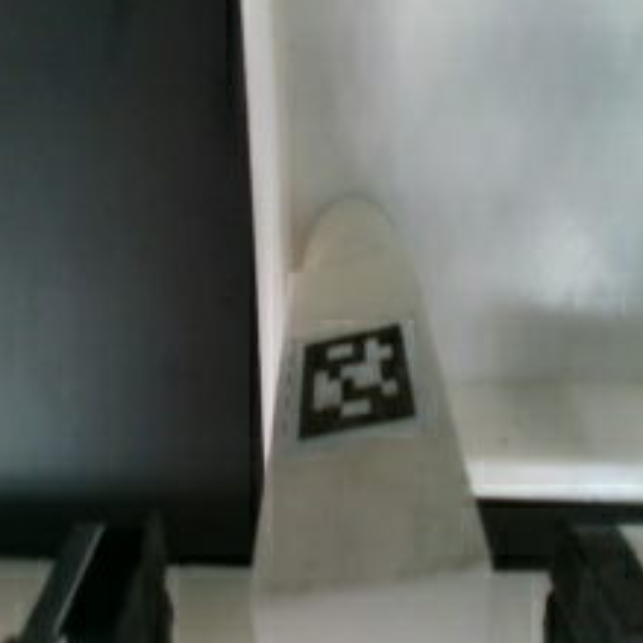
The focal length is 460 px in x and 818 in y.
How far away from the viewer does point (162, 154) sit? In centimeters, please. Just the number. Answer: 14.2
Which one's nearer, point (30, 192) or point (292, 444)? Answer: point (292, 444)
Do you think point (447, 204) or point (353, 444) is closer to the camera? Answer: point (353, 444)
From the camera, how far is point (130, 24)? In centimeters, please. Just the number. Answer: 13.4
More than 19 centimetres between the camera and point (585, 230)? Yes or no? Answer: No.
I want to know how far point (292, 444) is from point (162, 154). In centimeters, please. Just the number. Answer: 8.6
